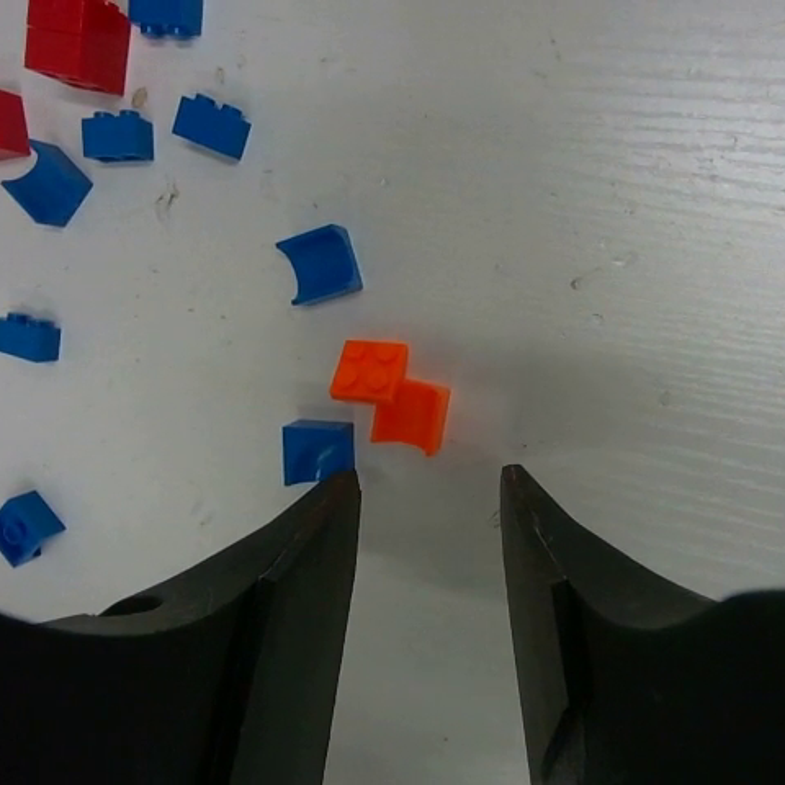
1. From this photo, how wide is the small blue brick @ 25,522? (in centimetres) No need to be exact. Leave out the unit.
2
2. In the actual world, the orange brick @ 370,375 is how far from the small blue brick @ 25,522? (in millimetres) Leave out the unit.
120
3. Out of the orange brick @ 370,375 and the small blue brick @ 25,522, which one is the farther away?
small blue brick
